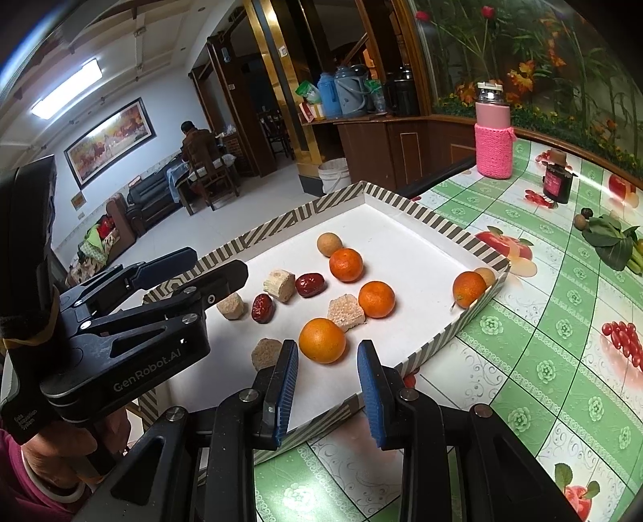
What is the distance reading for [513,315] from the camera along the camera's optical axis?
0.572 ft

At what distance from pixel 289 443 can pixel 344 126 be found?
5.553 ft

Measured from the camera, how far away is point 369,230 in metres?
0.293

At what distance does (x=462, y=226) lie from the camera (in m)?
0.277

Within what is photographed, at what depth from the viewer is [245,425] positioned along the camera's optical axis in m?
0.064

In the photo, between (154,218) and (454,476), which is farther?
(154,218)

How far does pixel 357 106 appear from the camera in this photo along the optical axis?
1.219 m

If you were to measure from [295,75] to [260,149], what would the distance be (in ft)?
6.651

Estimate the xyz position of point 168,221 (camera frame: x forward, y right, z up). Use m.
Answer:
(3.301, -2.460, 1.020)

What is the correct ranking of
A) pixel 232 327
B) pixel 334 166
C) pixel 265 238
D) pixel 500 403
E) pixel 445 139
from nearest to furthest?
pixel 500 403, pixel 232 327, pixel 265 238, pixel 445 139, pixel 334 166

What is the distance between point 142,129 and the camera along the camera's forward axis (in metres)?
2.978

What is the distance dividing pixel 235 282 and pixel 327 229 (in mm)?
188

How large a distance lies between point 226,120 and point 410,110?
156.42 inches

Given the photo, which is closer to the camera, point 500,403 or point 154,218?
point 500,403

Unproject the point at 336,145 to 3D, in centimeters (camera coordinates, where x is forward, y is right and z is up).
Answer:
(188.6, 11.3, 120.7)

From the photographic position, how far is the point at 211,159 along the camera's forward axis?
262.7 centimetres

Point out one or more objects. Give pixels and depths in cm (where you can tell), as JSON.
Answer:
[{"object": "striped tray", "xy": [406, 200], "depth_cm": 26.5}, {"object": "big orange", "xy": [321, 341], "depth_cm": 17.1}, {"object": "green tablecloth", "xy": [563, 321]}]

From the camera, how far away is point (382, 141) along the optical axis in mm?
1250
